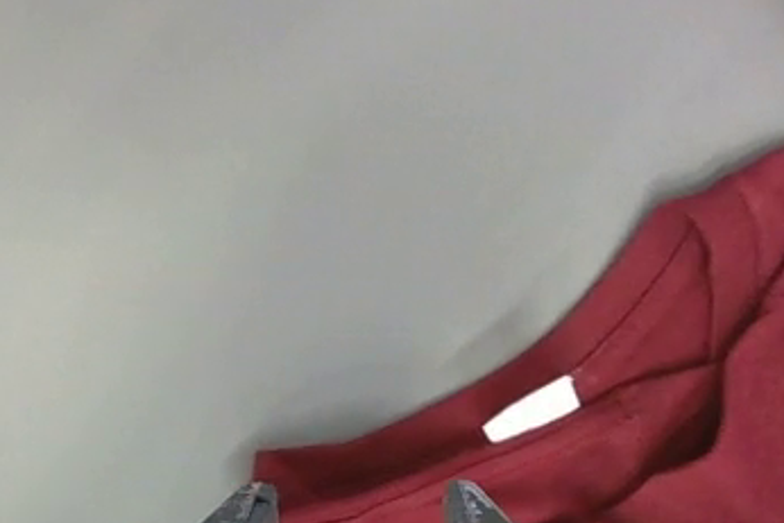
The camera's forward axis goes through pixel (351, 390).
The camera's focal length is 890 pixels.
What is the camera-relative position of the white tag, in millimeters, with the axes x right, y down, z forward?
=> (61, 7, 299)
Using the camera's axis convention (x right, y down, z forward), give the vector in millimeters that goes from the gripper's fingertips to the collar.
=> (-1, 19, 149)
